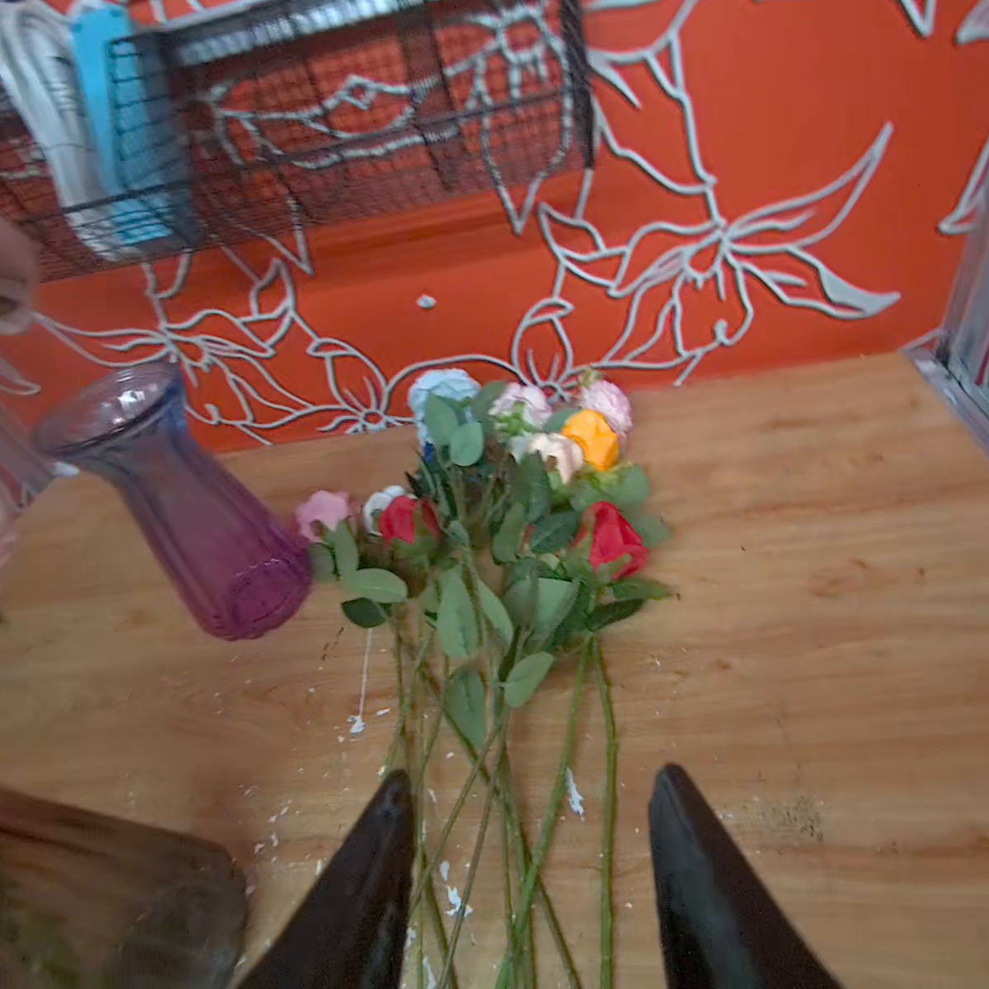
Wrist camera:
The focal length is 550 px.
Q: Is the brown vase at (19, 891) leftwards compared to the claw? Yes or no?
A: Yes.
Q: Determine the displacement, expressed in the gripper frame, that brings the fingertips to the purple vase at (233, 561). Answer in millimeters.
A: Left by 246 mm, down by 177 mm and forward by 322 mm.
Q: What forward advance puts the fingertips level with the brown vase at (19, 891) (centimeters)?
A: About 8.0 cm.
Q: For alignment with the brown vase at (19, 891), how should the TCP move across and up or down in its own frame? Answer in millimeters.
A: Left by 224 mm and down by 173 mm.
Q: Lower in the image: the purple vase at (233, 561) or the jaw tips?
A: The jaw tips.
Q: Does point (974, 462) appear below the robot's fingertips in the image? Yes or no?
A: No.
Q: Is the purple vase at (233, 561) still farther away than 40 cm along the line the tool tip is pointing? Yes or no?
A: No.
